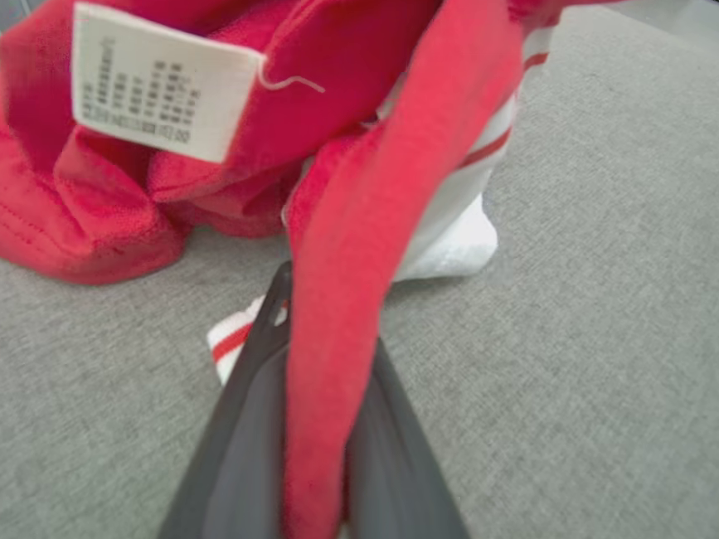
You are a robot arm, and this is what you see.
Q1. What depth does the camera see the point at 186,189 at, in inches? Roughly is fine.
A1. Close to 4 in.

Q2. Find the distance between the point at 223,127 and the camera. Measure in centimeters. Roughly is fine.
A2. It's about 8 cm away.

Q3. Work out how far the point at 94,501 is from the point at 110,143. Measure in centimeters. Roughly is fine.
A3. I get 9 cm.

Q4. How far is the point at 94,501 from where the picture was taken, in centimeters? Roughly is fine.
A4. The point at 94,501 sits about 8 cm away.

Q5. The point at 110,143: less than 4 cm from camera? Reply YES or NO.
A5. NO

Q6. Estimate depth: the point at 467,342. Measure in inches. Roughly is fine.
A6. Depth: 5 in.

